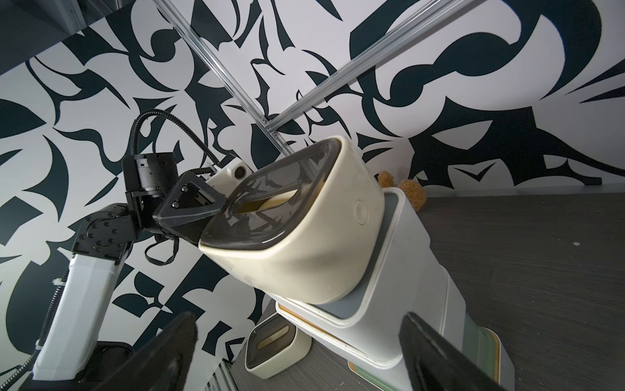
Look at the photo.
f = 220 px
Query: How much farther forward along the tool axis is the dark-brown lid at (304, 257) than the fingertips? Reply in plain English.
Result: The along-axis distance from the fingertips to the dark-brown lid at (304, 257) works out to 4.1cm.
